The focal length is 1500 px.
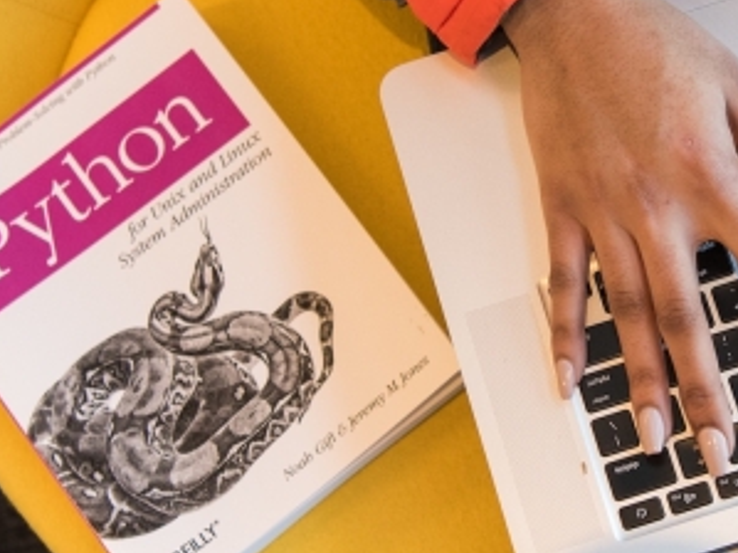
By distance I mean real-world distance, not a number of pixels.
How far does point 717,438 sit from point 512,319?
0.12 m

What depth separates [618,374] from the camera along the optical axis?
2.39 ft

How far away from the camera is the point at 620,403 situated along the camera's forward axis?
2.38ft

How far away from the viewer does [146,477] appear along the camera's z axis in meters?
0.81

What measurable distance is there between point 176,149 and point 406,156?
0.14 m

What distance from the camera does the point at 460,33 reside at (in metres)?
0.76

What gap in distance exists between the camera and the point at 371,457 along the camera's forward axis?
81 centimetres

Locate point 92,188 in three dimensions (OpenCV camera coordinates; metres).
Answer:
(-0.15, -0.05, 0.84)

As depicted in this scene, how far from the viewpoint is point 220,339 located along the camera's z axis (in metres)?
0.82

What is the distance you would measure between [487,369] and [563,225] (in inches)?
3.2

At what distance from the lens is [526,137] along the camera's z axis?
77 cm

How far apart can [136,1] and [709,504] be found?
45 cm

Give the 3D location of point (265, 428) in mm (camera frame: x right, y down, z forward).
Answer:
(-53, 80, 809)

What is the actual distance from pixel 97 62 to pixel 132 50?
0.07 ft

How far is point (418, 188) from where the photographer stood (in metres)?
0.77

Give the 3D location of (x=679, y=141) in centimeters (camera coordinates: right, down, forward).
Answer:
(15, -7, 72)

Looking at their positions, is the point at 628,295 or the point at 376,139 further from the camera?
the point at 376,139

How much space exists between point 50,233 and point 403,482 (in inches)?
9.1

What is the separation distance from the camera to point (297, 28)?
0.88 m

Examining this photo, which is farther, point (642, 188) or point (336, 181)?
point (336, 181)
